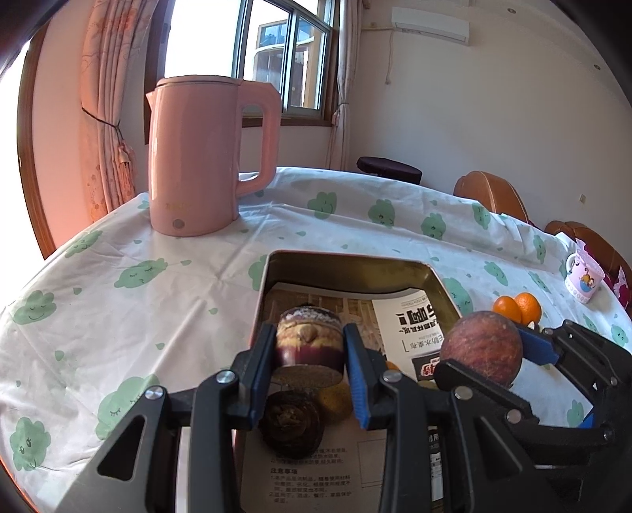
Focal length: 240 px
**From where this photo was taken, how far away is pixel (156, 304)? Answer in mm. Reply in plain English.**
191mm.

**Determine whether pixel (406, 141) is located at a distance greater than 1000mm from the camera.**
yes

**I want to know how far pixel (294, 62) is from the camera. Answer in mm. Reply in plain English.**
Maybe 1301mm.

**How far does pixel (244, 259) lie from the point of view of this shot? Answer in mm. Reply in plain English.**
263mm.

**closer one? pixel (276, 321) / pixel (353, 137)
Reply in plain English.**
Pixel (276, 321) is nearer the lens.

